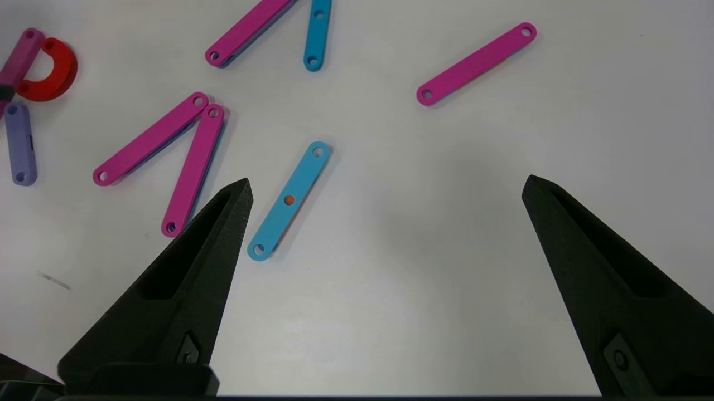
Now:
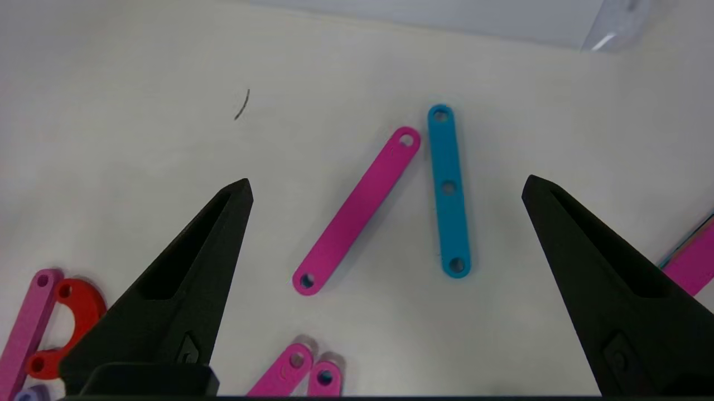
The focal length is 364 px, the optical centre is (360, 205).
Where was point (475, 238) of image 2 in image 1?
[329, 51]
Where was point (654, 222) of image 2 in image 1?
[442, 57]
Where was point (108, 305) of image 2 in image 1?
[77, 62]
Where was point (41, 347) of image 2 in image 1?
[26, 78]
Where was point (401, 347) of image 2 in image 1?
[267, 109]
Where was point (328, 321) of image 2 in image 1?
[224, 89]
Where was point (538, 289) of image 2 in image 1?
[360, 86]
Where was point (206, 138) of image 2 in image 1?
out of view
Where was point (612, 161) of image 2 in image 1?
[428, 18]
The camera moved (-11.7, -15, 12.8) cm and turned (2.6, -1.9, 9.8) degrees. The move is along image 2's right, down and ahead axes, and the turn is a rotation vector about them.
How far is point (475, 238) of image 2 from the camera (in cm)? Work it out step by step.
Match in image 1: (329, 51)
Lens distortion: small
Without the rotation = (329, 51) rotated by (-2.6, 1.9, -9.8) degrees = (318, 77)
Shift in y = 77 − 238 = -161 px
Pixels from centre = 77 − 205 = -128 px
Depth = (focal length × move down − pixels from centre × move ahead) ÷ shift = (364 × (-15) − (-128) × 12.8) ÷ (-161) = (-5460 − (-1638.4)) ÷ (-161) = -3821.6 ÷ (-161) = 23.7 cm
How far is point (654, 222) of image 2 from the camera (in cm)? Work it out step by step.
Match in image 1: (442, 57)
Lens distortion: small
Without the rotation = (442, 57) rotated by (-2.6, 1.9, -9.8) degrees = (428, 62)
Shift in x = 428 − 654 = -226 px
Pixels from centre = 428 − 360 = 68 px
Depth = (focal length × move right − pixels from centre × move ahead) ÷ shift = (364 × (-11.7) − 68 × 12.8) ÷ (-226) = (-4258.8 − 870.4) ÷ (-226) = -5129.2 ÷ (-226) = 22.7 cm
